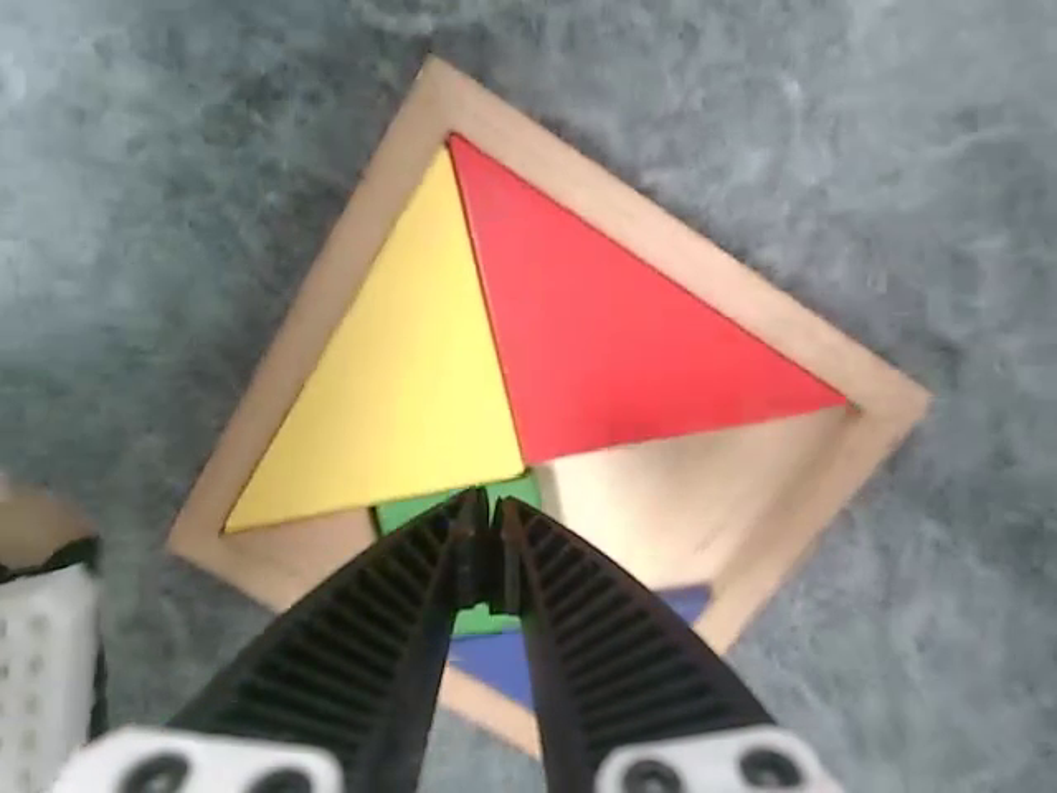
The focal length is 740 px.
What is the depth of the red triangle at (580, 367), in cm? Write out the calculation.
Real span: about 4.7 cm
Edges: (522, 454), (649, 266)
Span in the image = sqrt((649 - 522)^2 + (454 - 266)^2) = 227 px
Distance = focal length * real span / span in the image = 740 * 4.7 / 227 = 15.3 cm
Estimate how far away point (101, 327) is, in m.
0.16
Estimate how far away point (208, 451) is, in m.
0.17
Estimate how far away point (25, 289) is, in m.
0.16
